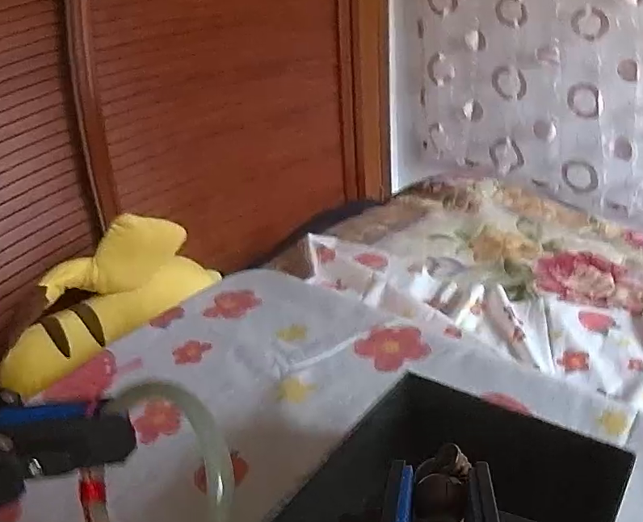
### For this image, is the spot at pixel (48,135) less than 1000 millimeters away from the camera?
yes

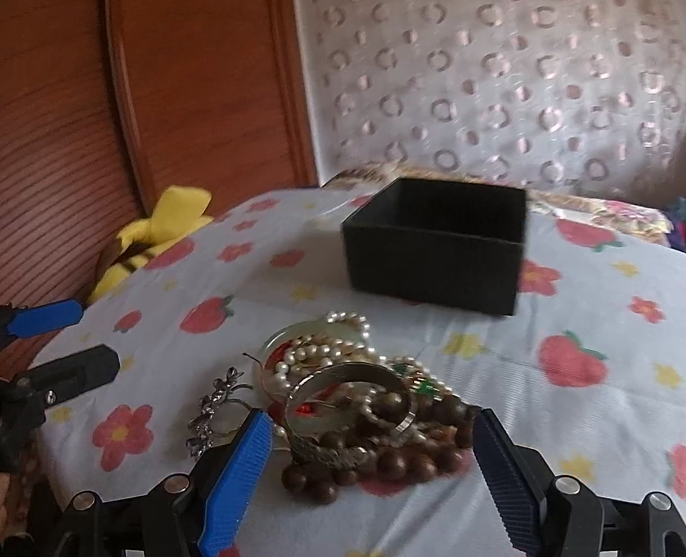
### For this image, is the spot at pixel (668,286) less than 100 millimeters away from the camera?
no

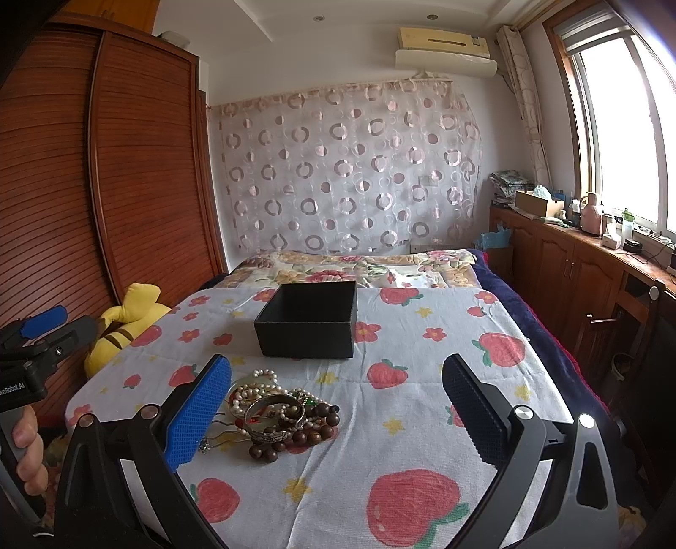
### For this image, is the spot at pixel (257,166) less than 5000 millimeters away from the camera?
yes

